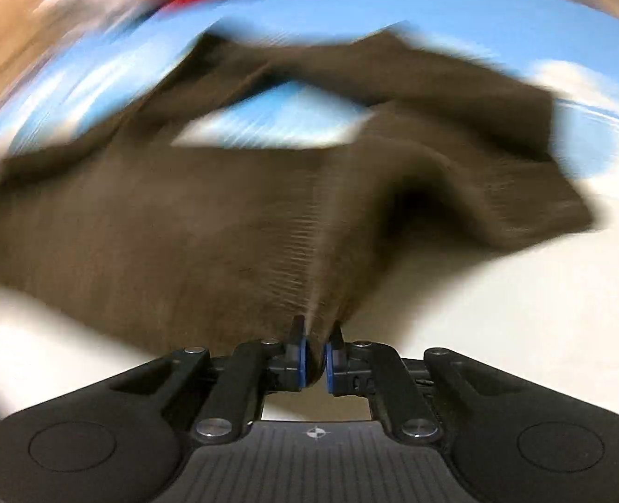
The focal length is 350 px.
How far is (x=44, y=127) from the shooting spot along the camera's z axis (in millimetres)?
529

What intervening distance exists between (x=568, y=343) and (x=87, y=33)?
1.432 metres

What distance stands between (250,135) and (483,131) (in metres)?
0.247

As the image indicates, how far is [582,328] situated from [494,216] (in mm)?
118

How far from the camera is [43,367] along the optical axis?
0.828 feet

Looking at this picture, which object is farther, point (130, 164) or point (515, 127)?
point (130, 164)

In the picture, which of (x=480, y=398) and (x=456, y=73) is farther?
(x=456, y=73)

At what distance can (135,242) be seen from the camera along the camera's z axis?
0.272 metres

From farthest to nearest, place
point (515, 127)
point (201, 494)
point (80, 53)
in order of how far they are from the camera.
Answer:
point (80, 53)
point (515, 127)
point (201, 494)

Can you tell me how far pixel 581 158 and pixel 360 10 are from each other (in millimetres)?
487

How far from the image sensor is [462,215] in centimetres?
22.3

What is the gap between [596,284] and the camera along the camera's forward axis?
0.217 meters

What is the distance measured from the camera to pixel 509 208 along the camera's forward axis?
0.229m

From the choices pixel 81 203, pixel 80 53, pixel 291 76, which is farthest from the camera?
pixel 80 53

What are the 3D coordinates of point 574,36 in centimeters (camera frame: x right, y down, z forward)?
(52.7, -42.9, 43.9)

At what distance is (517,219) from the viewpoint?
0.743 feet

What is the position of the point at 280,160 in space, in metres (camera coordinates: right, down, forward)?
(-0.024, -0.075, 0.280)

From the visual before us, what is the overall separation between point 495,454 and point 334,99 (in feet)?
1.291

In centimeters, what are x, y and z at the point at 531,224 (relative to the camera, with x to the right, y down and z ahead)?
(17.0, -2.0, 22.7)

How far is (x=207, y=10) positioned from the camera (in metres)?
0.694

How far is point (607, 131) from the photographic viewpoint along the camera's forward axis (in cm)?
30.1

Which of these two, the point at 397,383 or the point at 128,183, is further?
the point at 128,183

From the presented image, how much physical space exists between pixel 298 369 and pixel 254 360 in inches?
0.52
